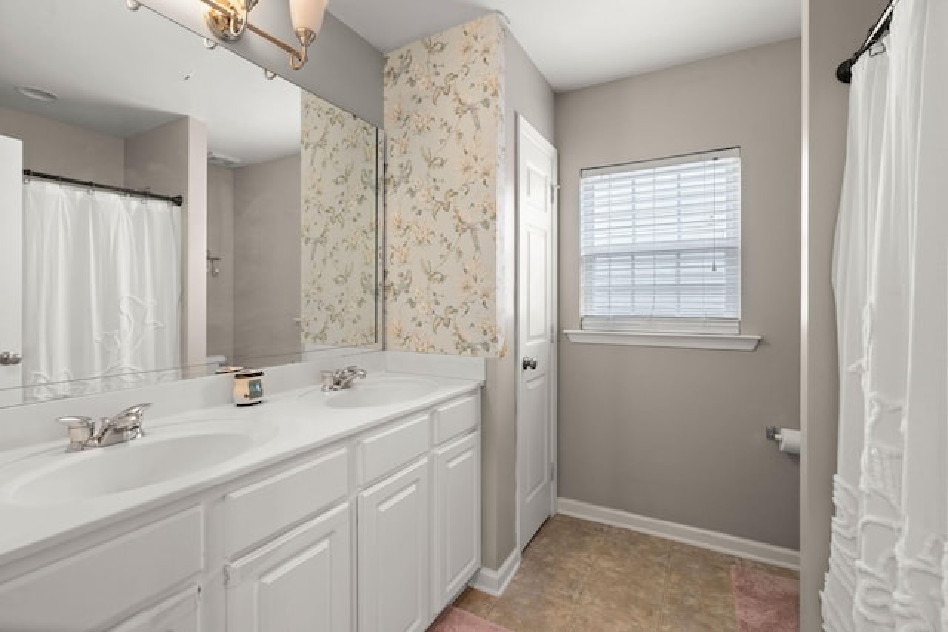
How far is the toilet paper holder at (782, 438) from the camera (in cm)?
199.4
